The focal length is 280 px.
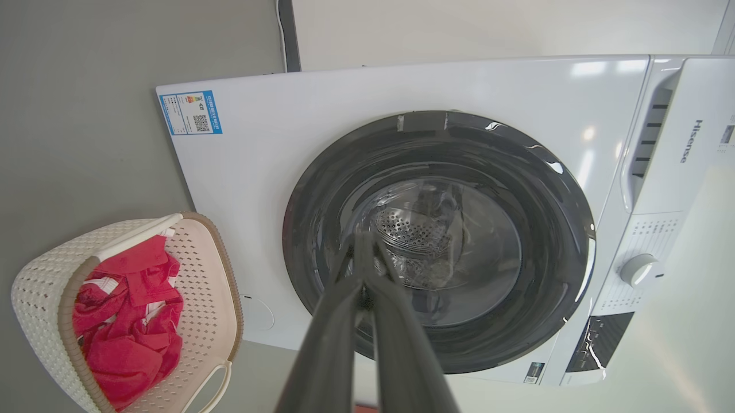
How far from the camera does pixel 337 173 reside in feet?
1.373

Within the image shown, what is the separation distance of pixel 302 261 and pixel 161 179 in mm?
268

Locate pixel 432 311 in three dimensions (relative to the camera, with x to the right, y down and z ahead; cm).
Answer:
(12.2, 17.1, 53.3)

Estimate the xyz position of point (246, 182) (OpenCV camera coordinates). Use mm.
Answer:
(-199, -62, 462)

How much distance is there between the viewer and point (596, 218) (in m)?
0.401

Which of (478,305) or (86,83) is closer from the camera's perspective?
(86,83)

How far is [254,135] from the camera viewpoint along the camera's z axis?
1.390 feet

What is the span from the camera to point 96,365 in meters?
0.337

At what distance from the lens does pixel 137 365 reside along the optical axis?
1.218 feet

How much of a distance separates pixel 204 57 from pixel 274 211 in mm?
331

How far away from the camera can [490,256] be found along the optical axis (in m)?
0.461

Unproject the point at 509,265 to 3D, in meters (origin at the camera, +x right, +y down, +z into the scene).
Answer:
(0.224, 0.072, 0.446)

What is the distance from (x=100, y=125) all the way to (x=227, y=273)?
0.878 feet

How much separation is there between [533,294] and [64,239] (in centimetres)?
64.7

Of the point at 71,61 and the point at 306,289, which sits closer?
the point at 71,61

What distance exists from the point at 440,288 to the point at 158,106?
565 mm

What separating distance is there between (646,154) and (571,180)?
10.4 cm

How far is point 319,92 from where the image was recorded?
0.388 meters

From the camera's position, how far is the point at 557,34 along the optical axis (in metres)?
0.497

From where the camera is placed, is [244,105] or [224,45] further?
[224,45]

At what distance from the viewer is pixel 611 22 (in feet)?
1.561
